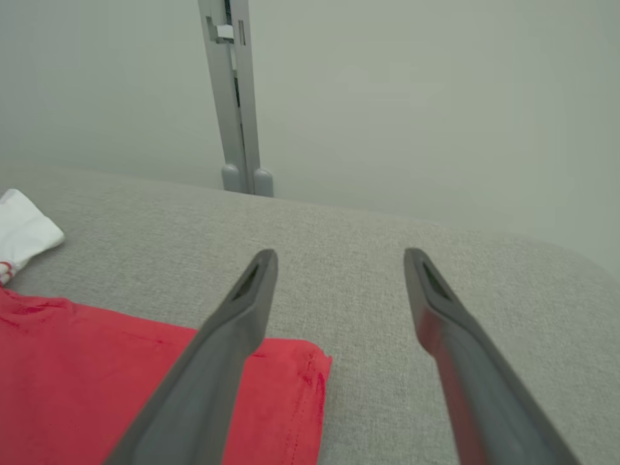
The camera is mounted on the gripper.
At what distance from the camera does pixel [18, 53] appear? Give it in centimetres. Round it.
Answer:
62 cm
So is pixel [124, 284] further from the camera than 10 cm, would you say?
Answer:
yes
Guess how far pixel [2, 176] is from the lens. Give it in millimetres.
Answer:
382 mm
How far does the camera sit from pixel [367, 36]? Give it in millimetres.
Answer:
479 mm
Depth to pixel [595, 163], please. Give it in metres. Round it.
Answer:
0.52 m
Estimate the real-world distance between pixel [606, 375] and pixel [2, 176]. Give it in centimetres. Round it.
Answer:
64 cm
